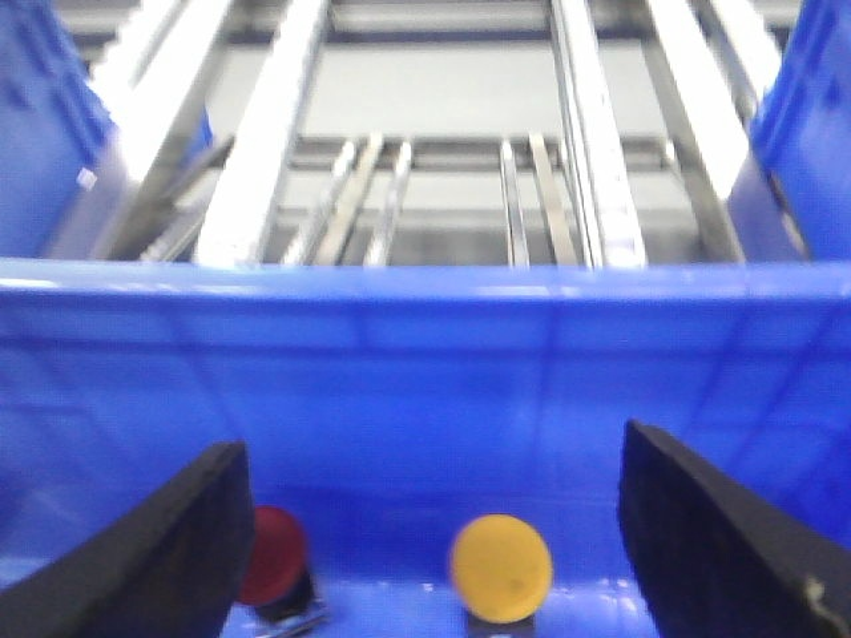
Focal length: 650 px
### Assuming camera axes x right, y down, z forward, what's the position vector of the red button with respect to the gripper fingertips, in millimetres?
(-59, 63, 134)

